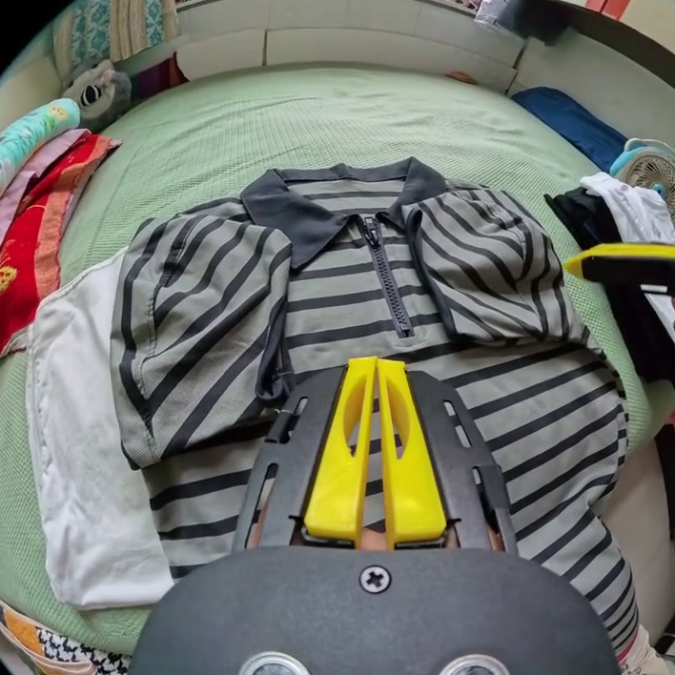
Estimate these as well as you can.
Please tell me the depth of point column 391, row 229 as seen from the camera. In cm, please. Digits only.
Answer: 31.6
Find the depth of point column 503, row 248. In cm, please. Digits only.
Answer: 27.1
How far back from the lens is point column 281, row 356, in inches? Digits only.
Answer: 9.3
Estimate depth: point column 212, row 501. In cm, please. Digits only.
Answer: 19.1
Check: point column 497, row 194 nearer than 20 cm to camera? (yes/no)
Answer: No
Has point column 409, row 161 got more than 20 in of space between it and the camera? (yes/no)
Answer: No
